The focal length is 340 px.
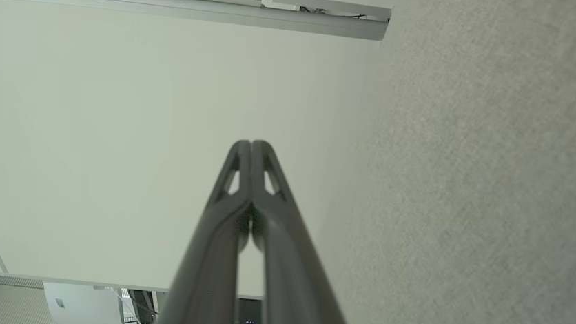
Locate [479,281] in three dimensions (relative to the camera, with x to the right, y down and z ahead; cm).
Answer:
(10.5, 6.5, 19.9)

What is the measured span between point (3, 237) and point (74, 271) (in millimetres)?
266

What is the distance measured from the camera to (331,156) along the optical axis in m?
0.85

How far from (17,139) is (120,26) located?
0.44m

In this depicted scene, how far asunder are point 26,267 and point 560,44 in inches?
59.18

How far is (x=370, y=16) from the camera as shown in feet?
2.10

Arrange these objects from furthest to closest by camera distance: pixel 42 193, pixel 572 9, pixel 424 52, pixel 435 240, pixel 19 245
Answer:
1. pixel 19 245
2. pixel 42 193
3. pixel 424 52
4. pixel 435 240
5. pixel 572 9

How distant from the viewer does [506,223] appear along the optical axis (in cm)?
18.1

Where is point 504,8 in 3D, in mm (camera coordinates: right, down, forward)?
(120, -86, 188)

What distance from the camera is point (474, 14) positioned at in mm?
211

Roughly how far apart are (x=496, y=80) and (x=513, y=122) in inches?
1.08

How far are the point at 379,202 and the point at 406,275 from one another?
0.07 meters

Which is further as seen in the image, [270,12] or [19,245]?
[19,245]

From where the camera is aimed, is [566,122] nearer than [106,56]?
Yes

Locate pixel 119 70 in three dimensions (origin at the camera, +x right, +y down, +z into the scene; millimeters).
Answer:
(-366, -199, 683)

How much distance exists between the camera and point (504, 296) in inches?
7.15

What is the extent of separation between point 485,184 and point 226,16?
0.56 metres

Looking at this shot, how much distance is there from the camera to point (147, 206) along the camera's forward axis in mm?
947

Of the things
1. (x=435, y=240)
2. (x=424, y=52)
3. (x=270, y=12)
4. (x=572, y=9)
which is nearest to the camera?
(x=572, y=9)

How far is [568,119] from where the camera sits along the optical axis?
151 mm

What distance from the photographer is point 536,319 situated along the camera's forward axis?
16.4 cm

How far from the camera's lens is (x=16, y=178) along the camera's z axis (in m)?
0.82

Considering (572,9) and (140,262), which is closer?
(572,9)
